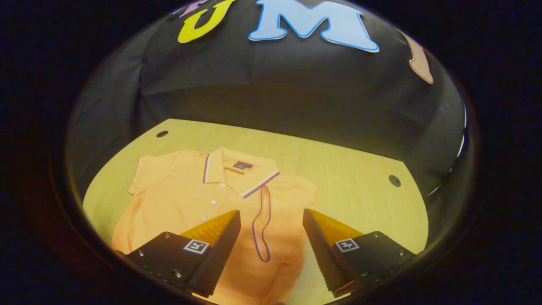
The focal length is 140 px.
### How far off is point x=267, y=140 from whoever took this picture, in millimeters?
396

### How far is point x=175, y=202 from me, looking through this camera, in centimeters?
19.6

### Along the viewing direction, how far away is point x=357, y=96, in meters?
0.283

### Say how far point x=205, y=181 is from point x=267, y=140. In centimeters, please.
22.2

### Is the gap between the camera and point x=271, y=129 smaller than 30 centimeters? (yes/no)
no

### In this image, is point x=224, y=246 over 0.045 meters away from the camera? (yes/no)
yes

